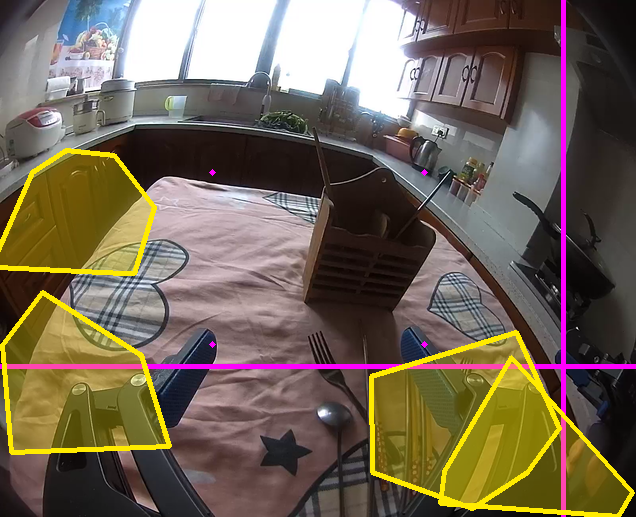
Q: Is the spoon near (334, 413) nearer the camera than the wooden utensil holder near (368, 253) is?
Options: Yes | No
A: Yes
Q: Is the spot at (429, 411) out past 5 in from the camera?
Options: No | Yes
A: Yes
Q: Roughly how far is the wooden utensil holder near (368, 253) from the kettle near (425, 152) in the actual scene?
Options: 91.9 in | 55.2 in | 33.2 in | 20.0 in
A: 55.2 in
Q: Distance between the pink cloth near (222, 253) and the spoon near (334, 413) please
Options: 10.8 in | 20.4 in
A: 10.8 in
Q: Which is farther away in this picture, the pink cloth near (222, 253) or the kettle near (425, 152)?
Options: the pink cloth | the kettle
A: the kettle
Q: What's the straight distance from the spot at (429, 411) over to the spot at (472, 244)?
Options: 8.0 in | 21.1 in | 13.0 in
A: 21.1 in
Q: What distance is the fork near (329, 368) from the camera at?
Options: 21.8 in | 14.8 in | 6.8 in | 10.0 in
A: 10.0 in
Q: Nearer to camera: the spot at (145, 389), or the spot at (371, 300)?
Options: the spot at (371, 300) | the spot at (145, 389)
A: the spot at (145, 389)
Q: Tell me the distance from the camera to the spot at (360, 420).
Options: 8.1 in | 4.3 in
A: 8.1 in
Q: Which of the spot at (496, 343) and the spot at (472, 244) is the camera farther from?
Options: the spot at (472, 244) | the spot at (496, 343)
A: the spot at (472, 244)
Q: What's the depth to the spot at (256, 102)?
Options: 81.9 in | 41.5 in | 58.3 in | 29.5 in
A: 58.3 in
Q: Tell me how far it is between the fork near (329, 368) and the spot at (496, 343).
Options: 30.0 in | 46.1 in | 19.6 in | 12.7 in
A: 12.7 in
